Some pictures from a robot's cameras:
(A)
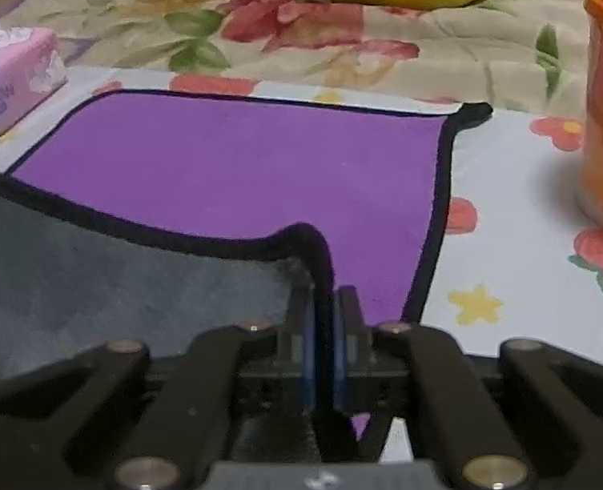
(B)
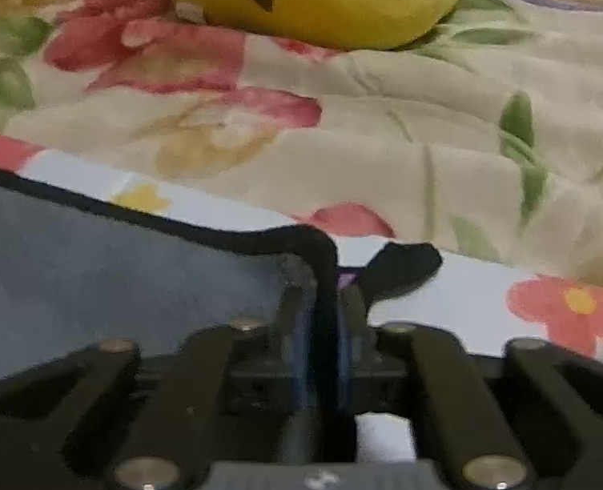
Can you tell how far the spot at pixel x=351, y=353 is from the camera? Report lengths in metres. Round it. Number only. 0.10
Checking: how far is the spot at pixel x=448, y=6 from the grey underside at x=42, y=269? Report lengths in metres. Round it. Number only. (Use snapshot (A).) 0.53
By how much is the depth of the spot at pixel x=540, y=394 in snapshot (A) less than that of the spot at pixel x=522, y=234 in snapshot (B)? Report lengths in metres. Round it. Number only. 0.19
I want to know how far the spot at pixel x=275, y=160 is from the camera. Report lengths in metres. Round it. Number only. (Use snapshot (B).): 0.30
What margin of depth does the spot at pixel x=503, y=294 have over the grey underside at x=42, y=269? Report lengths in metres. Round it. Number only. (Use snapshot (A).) 0.09
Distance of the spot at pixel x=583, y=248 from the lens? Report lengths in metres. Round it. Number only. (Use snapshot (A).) 0.29
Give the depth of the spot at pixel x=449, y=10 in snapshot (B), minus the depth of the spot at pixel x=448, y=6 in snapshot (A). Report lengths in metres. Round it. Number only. -0.12
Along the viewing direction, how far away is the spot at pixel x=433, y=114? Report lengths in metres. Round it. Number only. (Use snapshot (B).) 0.35
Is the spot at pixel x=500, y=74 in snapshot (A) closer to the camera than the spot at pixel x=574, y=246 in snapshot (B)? no
